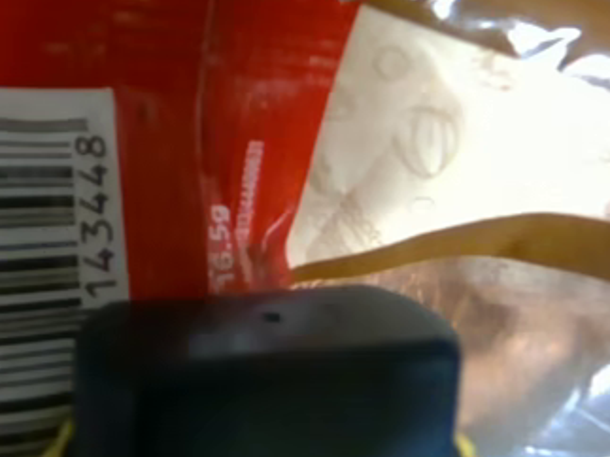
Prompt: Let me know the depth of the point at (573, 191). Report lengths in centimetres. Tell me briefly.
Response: Maybe 14.0 cm.

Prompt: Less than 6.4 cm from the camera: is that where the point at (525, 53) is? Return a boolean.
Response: False

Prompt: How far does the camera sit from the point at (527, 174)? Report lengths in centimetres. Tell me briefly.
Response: Around 13.6 cm.

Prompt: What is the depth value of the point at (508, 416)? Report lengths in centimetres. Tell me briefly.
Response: It's roughly 14.3 cm from the lens.

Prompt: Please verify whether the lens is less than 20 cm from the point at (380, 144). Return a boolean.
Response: True

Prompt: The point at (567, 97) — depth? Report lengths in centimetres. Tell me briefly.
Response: 13.6 cm.

